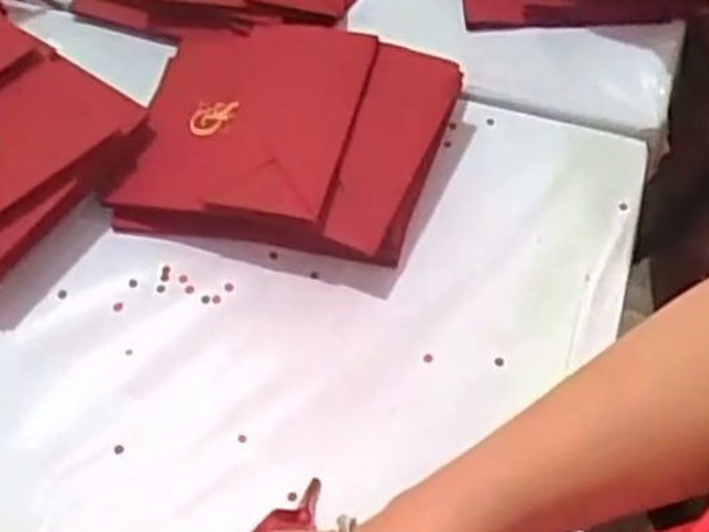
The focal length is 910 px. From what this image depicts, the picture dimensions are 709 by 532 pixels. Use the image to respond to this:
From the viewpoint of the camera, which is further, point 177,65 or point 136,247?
point 177,65

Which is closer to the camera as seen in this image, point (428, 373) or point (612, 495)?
point (612, 495)

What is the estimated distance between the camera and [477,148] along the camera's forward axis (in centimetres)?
57.3

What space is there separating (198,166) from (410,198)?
0.409ft

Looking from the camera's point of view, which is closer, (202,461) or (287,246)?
(202,461)

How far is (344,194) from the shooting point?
1.653 feet

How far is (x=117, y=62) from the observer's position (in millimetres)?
644

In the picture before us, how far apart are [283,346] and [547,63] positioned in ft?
0.87

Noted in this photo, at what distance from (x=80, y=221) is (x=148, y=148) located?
59mm

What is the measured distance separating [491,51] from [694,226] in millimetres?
213

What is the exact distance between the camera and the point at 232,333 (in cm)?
50.2

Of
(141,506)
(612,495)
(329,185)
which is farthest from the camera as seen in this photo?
(329,185)

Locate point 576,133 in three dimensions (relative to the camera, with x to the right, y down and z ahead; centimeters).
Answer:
(14.1, -8.4, 57.4)

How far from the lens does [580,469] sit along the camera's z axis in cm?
32.0

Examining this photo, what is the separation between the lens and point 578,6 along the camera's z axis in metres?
0.60

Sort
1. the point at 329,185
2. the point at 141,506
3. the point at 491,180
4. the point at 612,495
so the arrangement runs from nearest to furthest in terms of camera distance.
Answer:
the point at 612,495 → the point at 141,506 → the point at 329,185 → the point at 491,180

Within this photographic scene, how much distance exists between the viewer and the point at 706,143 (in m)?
0.65

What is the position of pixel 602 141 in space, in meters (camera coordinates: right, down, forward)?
(0.156, -0.078, 0.572)

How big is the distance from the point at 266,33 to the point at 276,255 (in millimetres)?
155

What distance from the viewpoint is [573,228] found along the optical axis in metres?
0.54

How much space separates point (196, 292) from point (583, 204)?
0.773 ft

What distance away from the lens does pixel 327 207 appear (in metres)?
0.49

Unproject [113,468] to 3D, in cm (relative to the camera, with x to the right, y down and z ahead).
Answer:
(-12.1, 10.2, 45.9)
